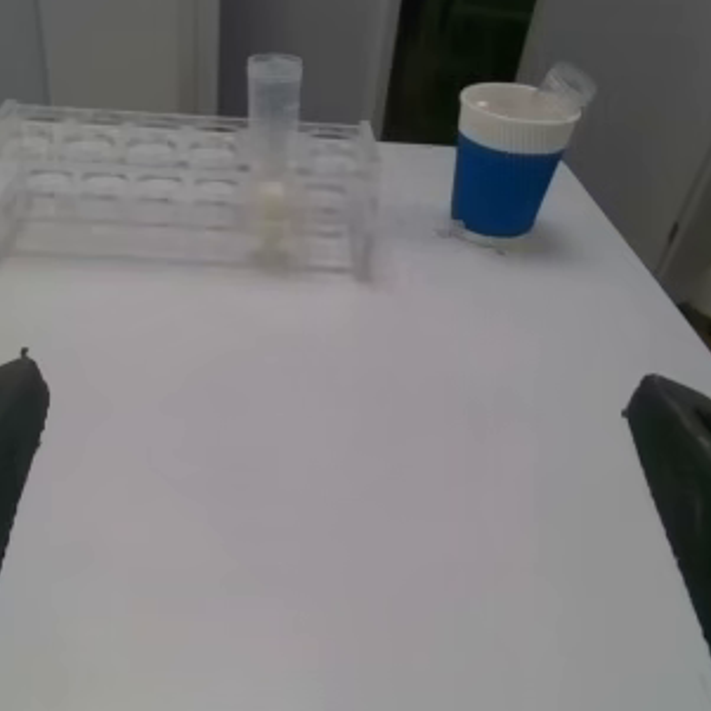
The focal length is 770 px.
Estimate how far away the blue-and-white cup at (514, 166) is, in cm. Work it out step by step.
Real size ≈ 10.0 cm
Opposite edges: (508, 237), (522, 86)
Apparent size = sqrt((522 - 508)^2 + (237 - 86)^2) = 152 px
Depth = focal length * real size / apparent size = 770 * 10.0 / 152 = 50.7 cm
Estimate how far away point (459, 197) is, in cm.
53.1
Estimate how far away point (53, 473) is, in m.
0.34
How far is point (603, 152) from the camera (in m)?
1.55
